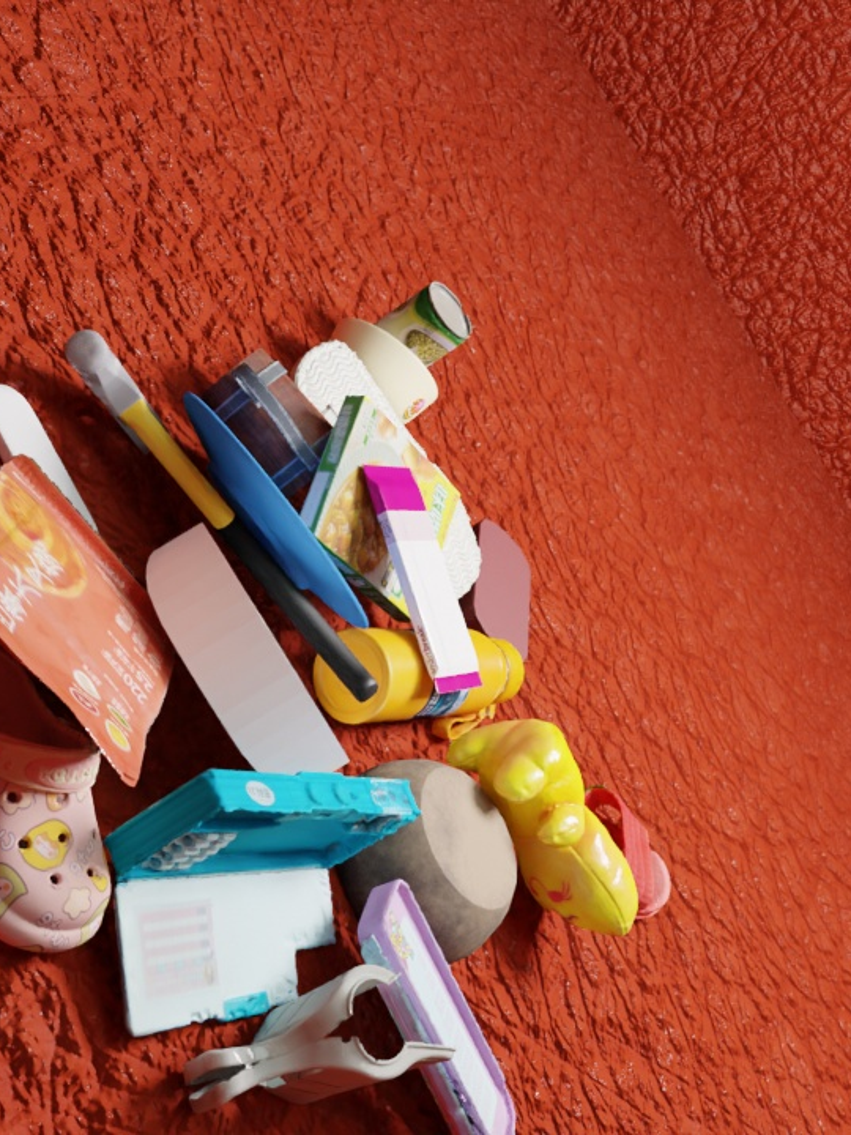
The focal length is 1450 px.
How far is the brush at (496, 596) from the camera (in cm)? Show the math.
Edges: (482, 520), (528, 657)
Real size across the view ≈ 14.1 cm
Size in pixels = √((528 − 482)² + (657 − 520)²) = 145 px
Depth = focal length × real size ÷ size in pixels = 1450 × 14.1 ÷ 145 = 141.0 cm
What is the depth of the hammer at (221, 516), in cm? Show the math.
Edges: (73, 333), (365, 700)
Real size across the view ≈ 33.9 cm
Size in pixels = √((365 − 73)² + (700 − 333)²) = 469 px
Depth = focal length × real size ÷ size in pixels = 1450 × 33.9 ÷ 469 = 104.8 cm
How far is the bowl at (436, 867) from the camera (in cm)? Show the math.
Edges: (365, 773), (515, 853)
Real size across the view ≈ 13.0 cm
Size in pixels = √((515 − 365)² + (853 − 773)²) = 170 px
Depth = focal length × real size ÷ size in pixels = 1450 × 13.0 ÷ 170 = 110.9 cm
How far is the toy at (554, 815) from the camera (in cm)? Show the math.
Edges: (490, 724), (624, 934)
Real size across the view ≈ 20.8 cm
Size in pixels = √((624 − 490)² + (934 − 724)²) = 249 px
Depth = focal length × real size ÷ size in pixels = 1450 × 20.8 ÷ 249 = 121.1 cm
